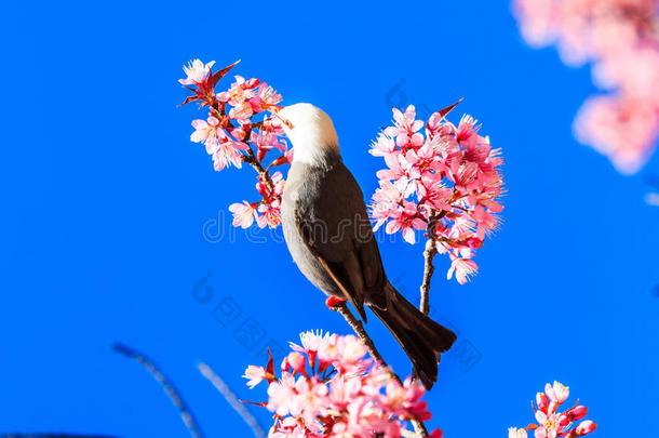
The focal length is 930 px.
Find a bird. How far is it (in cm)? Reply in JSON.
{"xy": [346, 239], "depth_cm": 66.5}
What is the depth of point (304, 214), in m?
0.663
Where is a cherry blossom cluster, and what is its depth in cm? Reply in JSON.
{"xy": [439, 185], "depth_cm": 63.7}
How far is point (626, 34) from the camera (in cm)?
38.5
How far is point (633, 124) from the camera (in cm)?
39.3
